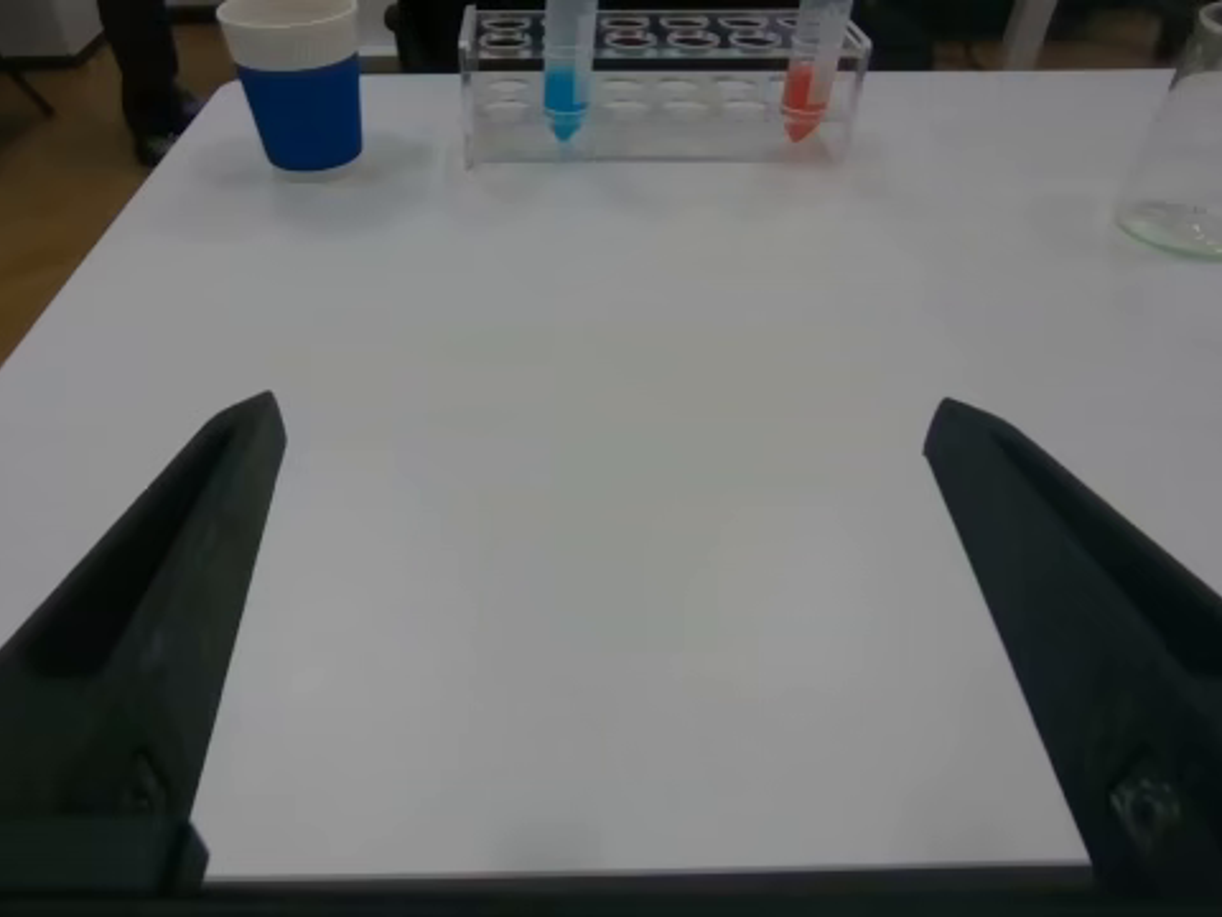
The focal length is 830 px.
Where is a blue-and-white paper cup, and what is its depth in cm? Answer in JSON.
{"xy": [291, 36], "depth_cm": 43.4}
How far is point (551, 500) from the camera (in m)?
0.31
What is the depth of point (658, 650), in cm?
26.0
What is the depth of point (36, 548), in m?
0.29
